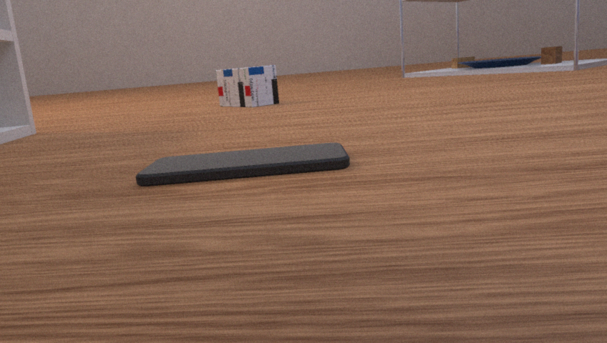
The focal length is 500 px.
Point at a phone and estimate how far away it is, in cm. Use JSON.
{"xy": [244, 164], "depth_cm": 33.6}
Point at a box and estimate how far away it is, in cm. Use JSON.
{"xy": [248, 86], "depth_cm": 92.0}
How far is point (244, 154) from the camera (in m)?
0.375
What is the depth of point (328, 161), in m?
0.331
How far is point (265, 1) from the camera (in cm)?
361.2
